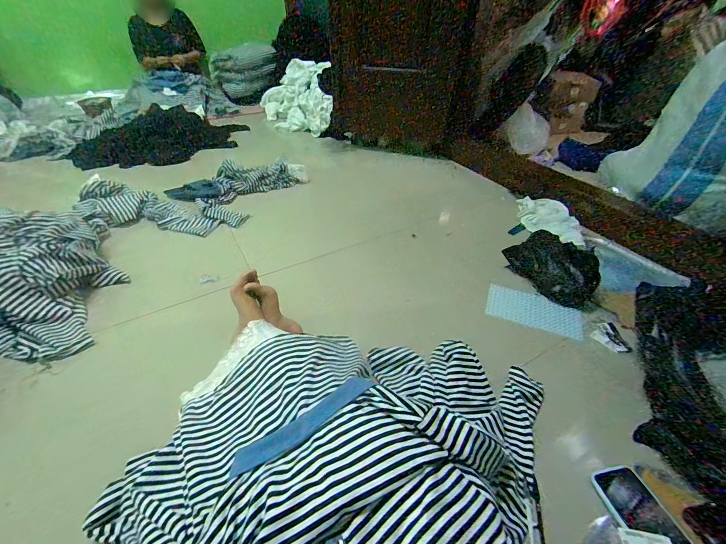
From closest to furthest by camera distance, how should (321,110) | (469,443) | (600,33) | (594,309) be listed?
1. (469,443)
2. (600,33)
3. (594,309)
4. (321,110)

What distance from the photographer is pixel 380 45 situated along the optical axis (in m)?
1.421

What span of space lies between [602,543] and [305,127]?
2006mm

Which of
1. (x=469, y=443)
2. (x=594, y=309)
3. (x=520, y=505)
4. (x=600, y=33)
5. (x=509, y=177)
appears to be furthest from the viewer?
(x=509, y=177)

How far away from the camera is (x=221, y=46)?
2238mm

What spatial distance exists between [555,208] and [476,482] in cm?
99.1

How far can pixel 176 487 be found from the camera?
500 millimetres

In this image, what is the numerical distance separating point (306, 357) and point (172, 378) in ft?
1.116

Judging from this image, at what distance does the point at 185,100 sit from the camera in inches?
83.17

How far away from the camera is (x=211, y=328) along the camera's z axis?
799mm

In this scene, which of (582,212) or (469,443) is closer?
(469,443)

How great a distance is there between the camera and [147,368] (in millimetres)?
730

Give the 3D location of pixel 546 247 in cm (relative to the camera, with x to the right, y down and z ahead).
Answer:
(50.6, -6.7, 89.9)

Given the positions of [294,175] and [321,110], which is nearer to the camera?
[294,175]

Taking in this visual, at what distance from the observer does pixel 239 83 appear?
2202 mm

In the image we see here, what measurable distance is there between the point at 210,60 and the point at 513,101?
6.770ft

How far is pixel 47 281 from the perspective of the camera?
2.699 feet

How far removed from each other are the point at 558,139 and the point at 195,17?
240.7 centimetres

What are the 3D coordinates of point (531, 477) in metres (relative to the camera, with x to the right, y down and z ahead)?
(0.288, 0.352, 0.558)

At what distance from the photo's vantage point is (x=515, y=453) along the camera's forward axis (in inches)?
22.88

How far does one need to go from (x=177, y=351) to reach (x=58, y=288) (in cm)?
38.9

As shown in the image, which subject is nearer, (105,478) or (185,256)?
(105,478)

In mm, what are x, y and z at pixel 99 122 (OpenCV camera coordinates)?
(-1424, -809, 1766)
